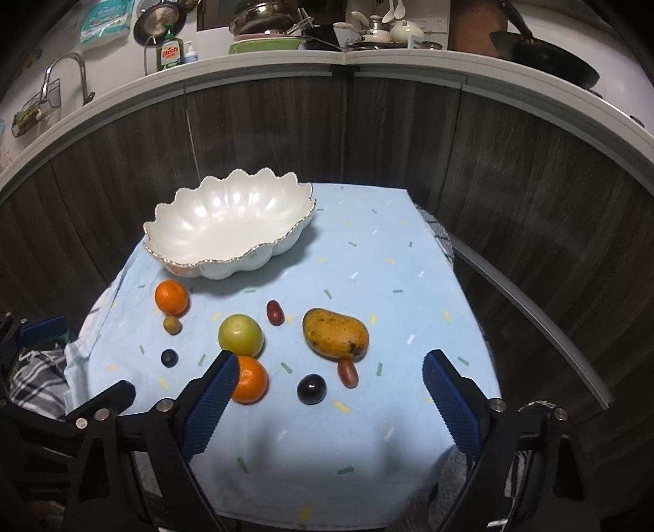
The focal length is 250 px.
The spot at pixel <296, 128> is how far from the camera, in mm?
The depth is 602 mm.
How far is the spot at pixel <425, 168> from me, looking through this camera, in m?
I'd say 0.490 m.
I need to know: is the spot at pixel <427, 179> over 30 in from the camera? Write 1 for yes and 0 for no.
0
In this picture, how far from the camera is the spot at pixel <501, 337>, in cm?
It's 45.7 cm away.
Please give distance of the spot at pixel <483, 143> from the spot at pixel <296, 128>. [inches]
Roughly 19.1 in in a straight line.
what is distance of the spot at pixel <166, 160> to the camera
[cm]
47.1 cm, roughly.
